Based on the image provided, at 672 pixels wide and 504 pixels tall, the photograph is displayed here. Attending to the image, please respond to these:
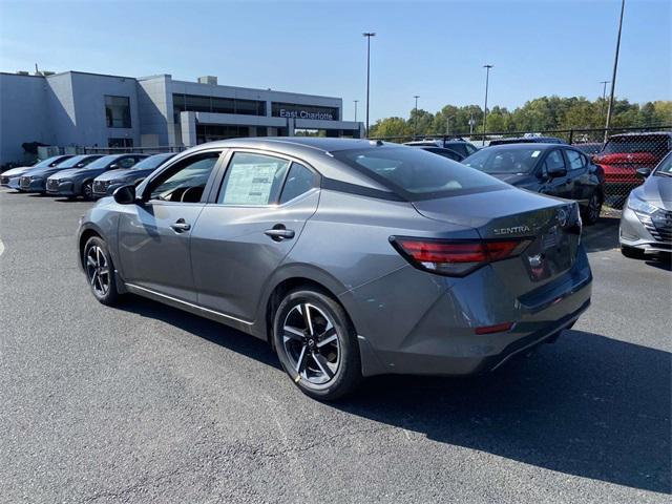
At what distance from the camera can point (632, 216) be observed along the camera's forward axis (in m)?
6.95

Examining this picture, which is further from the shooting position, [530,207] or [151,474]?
[530,207]

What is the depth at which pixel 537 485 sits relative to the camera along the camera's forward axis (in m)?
2.58

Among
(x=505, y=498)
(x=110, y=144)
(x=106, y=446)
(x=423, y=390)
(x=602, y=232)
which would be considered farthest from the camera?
(x=110, y=144)

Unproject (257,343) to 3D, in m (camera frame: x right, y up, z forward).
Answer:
(-0.66, -0.78, 4.45)

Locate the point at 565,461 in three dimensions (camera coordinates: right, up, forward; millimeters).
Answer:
(1210, -1104, 2766)

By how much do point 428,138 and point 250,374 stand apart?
19.6m

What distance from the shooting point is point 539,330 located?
3039 millimetres

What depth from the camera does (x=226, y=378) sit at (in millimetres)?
3777

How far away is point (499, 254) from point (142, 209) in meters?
3.21

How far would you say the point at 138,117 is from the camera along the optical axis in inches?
1972

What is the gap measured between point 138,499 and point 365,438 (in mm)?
1233

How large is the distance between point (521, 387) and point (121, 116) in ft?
170

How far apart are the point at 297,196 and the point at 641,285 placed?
4.71m

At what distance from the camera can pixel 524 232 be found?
2.97m

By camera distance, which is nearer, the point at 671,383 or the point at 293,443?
the point at 293,443

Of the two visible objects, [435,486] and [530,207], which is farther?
[530,207]

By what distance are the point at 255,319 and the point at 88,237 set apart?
2.79m

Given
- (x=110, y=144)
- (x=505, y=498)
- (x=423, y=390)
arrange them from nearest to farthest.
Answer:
(x=505, y=498), (x=423, y=390), (x=110, y=144)

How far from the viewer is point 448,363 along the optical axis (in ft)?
9.33

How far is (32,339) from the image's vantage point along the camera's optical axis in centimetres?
456

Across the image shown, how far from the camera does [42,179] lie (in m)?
19.1

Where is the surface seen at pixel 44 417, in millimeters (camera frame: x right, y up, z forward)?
(-1809, -1027, 3256)
